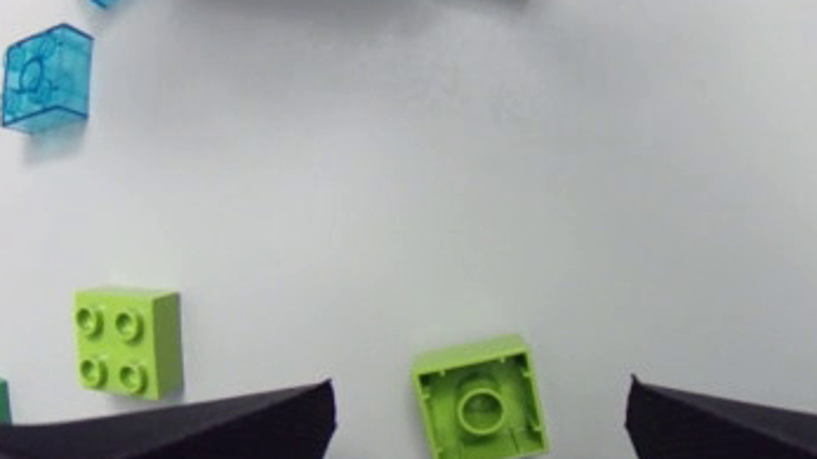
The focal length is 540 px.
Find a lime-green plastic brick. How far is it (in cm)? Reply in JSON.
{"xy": [472, 380], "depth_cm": 14.3}
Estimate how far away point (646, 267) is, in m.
0.16
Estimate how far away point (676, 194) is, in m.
0.16
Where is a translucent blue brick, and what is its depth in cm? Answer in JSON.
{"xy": [48, 60], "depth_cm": 12.7}
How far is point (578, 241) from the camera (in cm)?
16.0
